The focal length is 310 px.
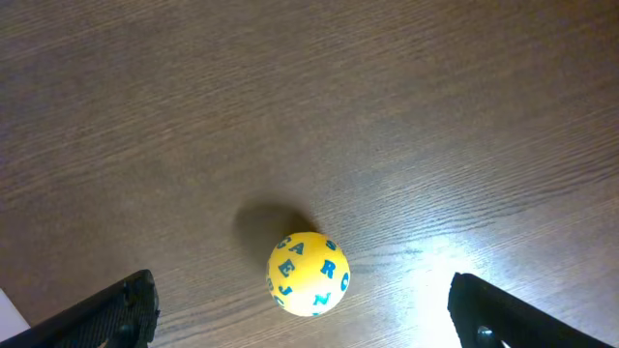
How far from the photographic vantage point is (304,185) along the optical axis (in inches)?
10.96

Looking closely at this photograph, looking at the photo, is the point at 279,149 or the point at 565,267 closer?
the point at 279,149

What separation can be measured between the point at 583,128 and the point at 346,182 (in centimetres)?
23.5

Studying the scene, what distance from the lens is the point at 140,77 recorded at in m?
0.251

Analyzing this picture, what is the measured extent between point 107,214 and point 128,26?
15.5cm

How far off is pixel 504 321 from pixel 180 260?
0.264 m

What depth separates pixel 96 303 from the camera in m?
0.070

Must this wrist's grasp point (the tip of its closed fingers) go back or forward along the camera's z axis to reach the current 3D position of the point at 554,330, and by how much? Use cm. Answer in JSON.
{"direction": "back", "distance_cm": 3.4}

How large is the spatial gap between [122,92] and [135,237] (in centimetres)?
12.3

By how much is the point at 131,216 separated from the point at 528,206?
0.369 m

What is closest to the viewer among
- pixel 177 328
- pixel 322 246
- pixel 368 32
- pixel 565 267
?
pixel 322 246

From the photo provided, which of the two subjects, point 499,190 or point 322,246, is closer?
point 322,246

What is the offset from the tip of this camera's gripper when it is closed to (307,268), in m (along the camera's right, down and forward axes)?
(0.000, 0.034, 0.133)

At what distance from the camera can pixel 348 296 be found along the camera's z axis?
30.0 cm

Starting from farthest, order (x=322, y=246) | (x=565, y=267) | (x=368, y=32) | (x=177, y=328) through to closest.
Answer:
(x=565, y=267) > (x=177, y=328) > (x=368, y=32) > (x=322, y=246)

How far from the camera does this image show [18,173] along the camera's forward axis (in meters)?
0.253

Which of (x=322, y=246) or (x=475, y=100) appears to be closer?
(x=322, y=246)

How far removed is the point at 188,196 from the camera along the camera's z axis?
0.885ft

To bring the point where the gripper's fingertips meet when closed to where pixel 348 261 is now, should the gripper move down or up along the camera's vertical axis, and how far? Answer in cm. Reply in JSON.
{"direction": "down", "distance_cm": 4.8}

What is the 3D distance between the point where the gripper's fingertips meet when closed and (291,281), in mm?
139

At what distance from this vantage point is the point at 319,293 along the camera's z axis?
0.225 m

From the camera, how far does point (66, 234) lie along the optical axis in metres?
0.264

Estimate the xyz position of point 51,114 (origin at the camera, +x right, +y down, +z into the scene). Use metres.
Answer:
(-0.204, -0.047, 0.249)

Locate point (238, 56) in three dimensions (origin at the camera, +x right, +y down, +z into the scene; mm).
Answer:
(-56, -95, 257)

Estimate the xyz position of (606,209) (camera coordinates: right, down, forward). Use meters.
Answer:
(0.302, 0.037, 0.313)

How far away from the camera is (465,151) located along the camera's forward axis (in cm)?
28.9

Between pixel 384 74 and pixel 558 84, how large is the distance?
167 mm
